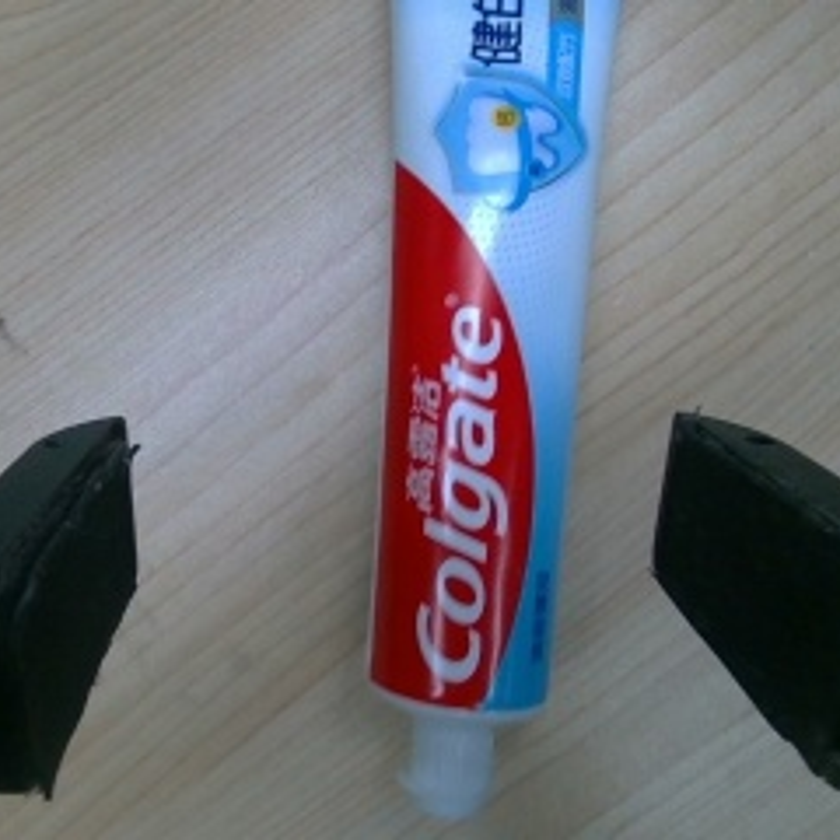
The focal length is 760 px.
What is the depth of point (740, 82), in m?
0.171
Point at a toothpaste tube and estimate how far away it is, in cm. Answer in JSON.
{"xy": [502, 61], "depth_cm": 15.5}
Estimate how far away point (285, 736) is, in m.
0.185
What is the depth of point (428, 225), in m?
0.153
